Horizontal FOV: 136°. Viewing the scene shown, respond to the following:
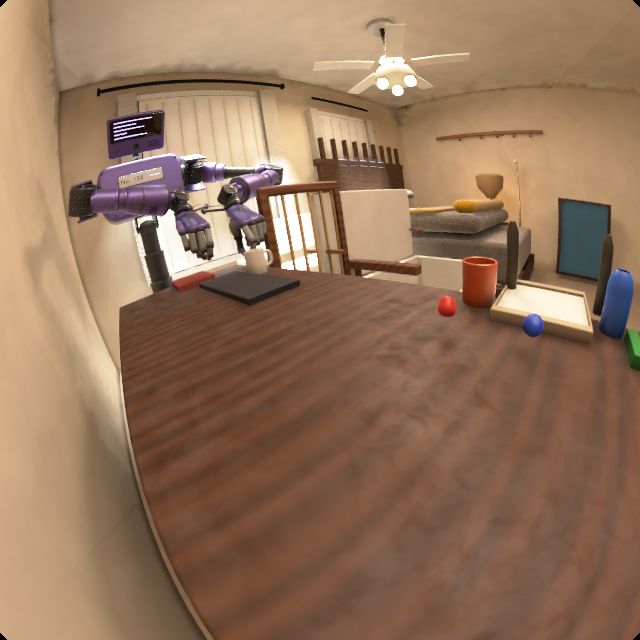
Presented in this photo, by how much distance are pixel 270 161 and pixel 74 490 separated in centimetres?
279.5

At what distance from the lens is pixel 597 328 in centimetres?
27.7

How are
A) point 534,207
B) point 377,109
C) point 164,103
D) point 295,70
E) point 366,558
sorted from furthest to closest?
1. point 377,109
2. point 534,207
3. point 295,70
4. point 164,103
5. point 366,558

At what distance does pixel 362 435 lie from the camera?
23.0 cm

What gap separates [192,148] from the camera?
5.997 ft

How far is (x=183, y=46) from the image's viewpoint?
1.155 m

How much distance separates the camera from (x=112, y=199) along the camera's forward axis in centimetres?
74.6

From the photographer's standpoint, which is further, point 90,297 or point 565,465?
point 90,297

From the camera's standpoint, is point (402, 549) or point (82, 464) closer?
point (402, 549)

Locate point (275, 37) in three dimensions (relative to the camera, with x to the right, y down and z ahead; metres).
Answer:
(-0.383, -2.429, 1.376)

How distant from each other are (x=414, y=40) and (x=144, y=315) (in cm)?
313.1

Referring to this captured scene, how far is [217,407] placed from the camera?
0.968 feet

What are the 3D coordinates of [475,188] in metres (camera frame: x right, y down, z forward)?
(2.336, -1.975, 3.249)

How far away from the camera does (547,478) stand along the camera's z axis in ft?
0.432

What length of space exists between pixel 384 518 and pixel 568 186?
426.5cm

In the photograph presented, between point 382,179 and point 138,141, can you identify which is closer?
point 138,141

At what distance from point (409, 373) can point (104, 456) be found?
1129 mm

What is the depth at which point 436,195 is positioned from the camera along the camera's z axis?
378.4 centimetres

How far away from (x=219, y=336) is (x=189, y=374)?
0.127 m

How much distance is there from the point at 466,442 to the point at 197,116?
275.7 cm

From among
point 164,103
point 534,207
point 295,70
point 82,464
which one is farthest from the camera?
point 534,207

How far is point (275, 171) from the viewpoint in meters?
1.391

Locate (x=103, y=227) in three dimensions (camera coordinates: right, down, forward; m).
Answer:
(-1.729, -0.739, 1.576)
